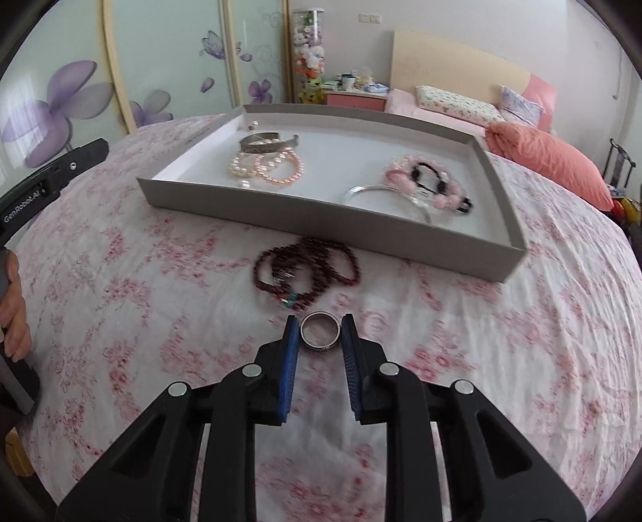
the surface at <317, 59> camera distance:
148.9 cm
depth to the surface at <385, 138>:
27.5 cm
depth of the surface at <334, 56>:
154.5 cm
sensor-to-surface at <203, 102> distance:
104.5 cm
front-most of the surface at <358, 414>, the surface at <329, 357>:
the surface at <358, 414>
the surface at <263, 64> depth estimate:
135.3 cm
